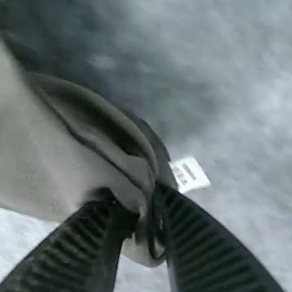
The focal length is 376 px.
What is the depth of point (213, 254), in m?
0.098
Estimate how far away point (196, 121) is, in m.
0.180
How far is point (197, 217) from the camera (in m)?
0.115
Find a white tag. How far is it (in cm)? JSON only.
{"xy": [188, 173], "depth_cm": 19.8}
